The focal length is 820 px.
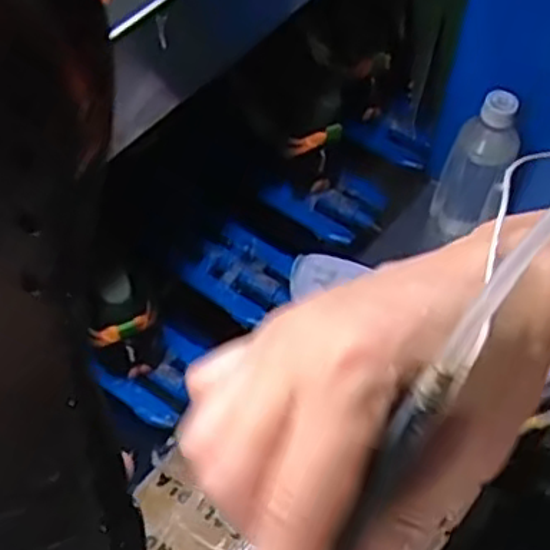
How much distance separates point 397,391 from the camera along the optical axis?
21.4cm

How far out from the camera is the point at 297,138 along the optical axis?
91.6cm

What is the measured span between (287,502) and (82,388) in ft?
0.311

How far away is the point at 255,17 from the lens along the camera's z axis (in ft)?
2.941

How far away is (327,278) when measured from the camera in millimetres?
811

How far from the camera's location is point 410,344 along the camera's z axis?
0.218 m

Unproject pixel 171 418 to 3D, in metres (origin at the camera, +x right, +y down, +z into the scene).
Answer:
(-0.102, 0.144, 0.805)

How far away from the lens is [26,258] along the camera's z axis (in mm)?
258

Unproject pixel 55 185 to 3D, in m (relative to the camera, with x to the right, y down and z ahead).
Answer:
(-0.069, -0.027, 0.265)

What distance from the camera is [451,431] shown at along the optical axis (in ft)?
0.753

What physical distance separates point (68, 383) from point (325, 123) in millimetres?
674

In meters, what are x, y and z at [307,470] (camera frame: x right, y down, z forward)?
(0.009, 0.052, 0.212)

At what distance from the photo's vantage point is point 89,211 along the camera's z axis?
27.5cm

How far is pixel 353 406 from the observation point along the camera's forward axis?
8.38 inches
